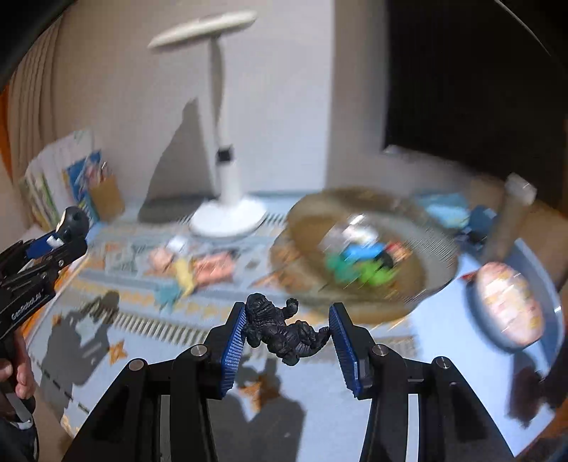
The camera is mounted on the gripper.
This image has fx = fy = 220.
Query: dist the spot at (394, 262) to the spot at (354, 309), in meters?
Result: 0.102 meters
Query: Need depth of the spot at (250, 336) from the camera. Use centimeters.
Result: 11.0 centimeters
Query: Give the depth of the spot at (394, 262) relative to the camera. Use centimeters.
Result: 30.5 centimeters
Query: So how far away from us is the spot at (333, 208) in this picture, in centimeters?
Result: 39.2 centimeters
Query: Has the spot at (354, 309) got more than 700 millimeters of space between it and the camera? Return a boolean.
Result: False
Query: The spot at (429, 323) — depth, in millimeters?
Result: 240 millimeters
